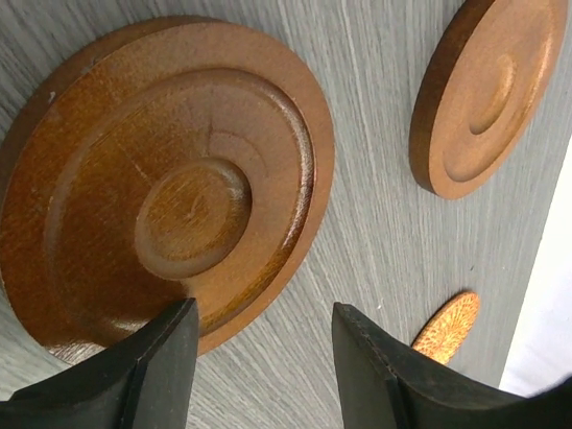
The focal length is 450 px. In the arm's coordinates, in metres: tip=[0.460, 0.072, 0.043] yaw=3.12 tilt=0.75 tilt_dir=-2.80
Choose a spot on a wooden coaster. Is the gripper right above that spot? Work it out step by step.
Wooden coaster: pixel (162, 176)
Where the gripper would land: (231, 283)
Gap right in the image ≈ -0.020 m
Gap up in the image ≈ 0.049 m
Image right, in the arm's axes = (cos(yaw), sin(yaw)) = (cos(3.12), sin(3.12)) = (-1.000, 0.022)
Image up, in the arm's axes = (-sin(yaw), cos(yaw)) = (-0.022, -1.000)
Move = gap right × image right + gap up × image up = -0.020 × (-1.000, 0.022) + 0.049 × (-0.022, -1.000) = (0.019, -0.049) m
Goal = tip + move = (0.460, 0.072) + (0.019, -0.049) = (0.479, 0.023) m
Distance to move = √(0.019² + (-0.049)²) = 0.053 m
Lined up (within 0.02 m)? 0.053 ≥ 0.02, so no
